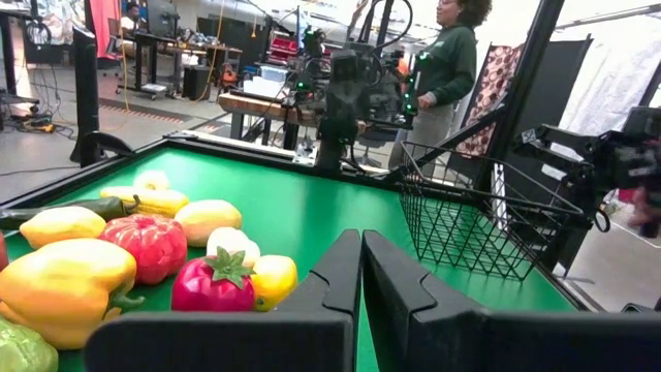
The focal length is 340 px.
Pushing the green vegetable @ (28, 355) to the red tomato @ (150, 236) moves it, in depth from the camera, farther
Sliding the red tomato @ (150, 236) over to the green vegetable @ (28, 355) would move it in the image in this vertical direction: down.
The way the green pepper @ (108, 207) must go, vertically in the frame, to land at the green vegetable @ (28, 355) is down.
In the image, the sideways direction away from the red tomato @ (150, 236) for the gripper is right.
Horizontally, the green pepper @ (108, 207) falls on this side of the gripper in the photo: left
